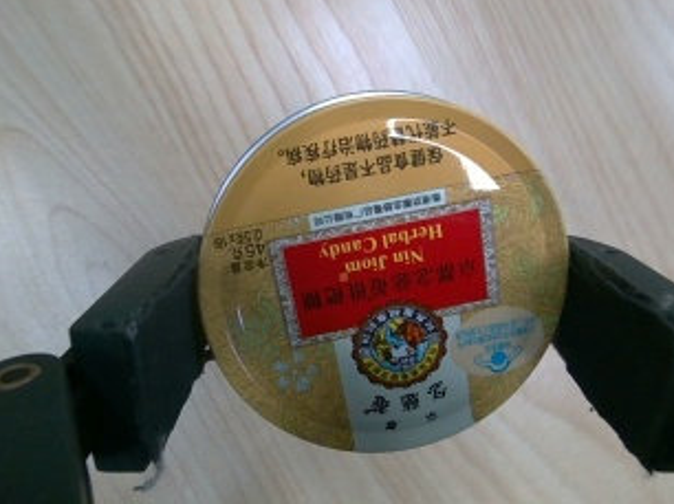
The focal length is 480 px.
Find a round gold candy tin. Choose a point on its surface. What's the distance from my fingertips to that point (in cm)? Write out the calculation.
Where the fingertips would meet: at (378, 267), depth ≈ 11.2 cm
Round gold candy tin: at (384, 260), depth ≈ 8.4 cm
Forward = object depth - fingertip depth = 8.4 - 11.2 = -2.8 cm
Right of the fingertips ≈ -0.1 cm
Down from the fingertips ≈ -0.3 cm
Straight-line distance = √(forward² + right² + down²) = √((-2.8)² + (-0.1)² + (-0.3)²) = 2.8 cm
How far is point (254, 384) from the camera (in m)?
0.088
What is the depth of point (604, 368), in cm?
8.2
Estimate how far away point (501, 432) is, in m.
0.176
